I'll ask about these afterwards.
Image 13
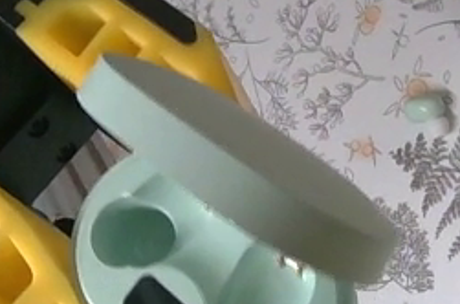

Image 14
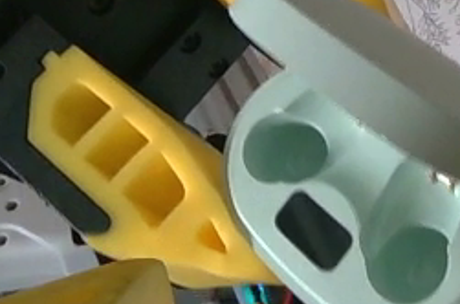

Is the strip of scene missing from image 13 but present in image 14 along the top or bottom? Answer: bottom
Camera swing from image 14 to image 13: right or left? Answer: right
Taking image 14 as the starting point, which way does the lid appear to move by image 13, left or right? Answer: left
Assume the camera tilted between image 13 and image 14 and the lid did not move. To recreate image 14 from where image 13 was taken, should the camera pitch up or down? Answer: down
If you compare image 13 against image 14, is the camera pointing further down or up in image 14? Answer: down
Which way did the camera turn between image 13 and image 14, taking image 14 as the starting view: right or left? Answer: right
